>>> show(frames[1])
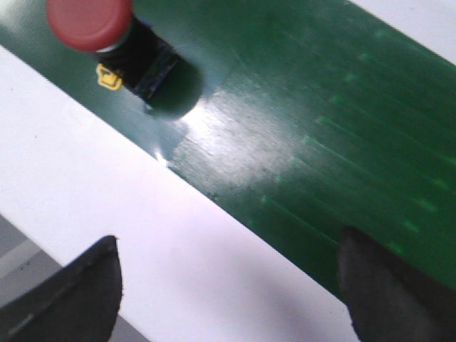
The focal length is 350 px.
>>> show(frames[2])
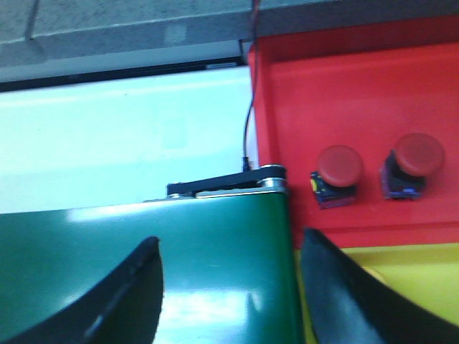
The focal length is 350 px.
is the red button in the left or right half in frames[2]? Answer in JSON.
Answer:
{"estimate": "right"}
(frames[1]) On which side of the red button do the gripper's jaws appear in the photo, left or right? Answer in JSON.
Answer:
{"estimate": "right"}
